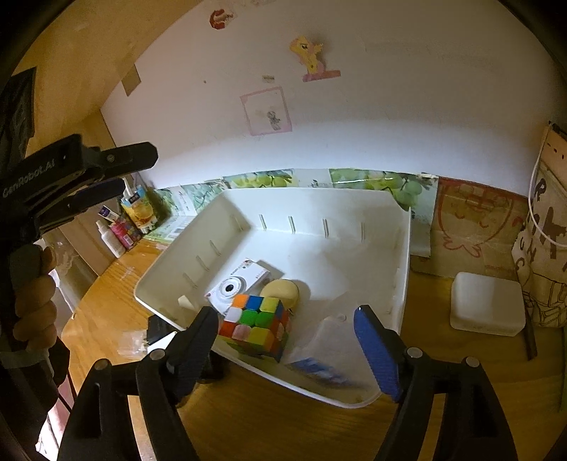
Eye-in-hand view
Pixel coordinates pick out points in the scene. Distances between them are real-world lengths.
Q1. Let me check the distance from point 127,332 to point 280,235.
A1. Estimated: 34.5 cm.

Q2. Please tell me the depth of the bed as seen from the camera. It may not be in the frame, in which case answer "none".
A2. none

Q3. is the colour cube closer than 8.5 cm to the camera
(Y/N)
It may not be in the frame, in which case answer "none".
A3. N

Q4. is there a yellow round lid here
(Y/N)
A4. Y

